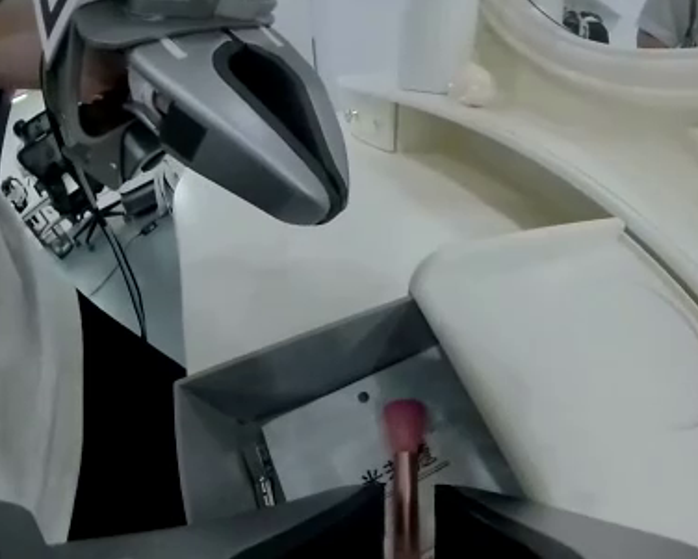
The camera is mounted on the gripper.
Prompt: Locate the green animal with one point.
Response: I don't see any green animal in this image.

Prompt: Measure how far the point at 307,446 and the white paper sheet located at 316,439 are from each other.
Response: 0.6 cm

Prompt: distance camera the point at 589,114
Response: 20.8 cm

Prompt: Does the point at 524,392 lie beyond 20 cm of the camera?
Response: no

